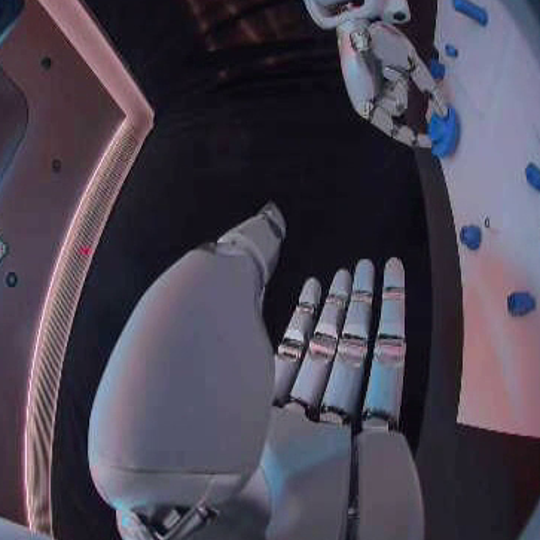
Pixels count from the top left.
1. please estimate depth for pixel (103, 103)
91 centimeters
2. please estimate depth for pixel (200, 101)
124 centimeters
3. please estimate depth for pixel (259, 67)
111 centimeters
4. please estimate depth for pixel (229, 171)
87 centimeters
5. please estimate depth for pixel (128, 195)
104 centimeters
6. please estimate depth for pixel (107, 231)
97 centimeters
